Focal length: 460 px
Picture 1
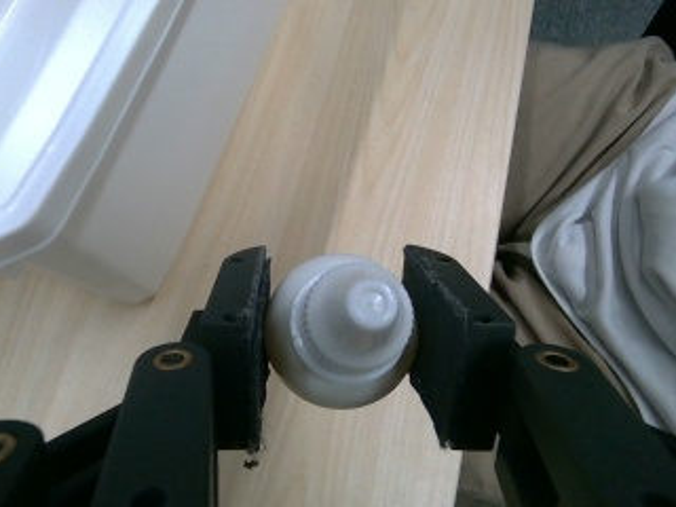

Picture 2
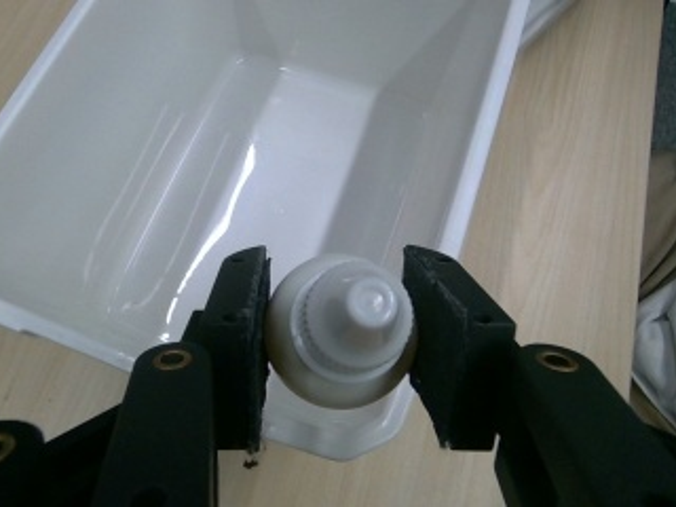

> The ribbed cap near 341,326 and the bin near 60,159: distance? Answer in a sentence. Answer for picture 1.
Taking depth into account, the ribbed cap near 341,326 and the bin near 60,159 are 0.076 metres apart.
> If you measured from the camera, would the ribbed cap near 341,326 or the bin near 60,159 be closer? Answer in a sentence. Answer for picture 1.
Depth-wise, of the ribbed cap near 341,326 and the bin near 60,159, the nearer is the ribbed cap.
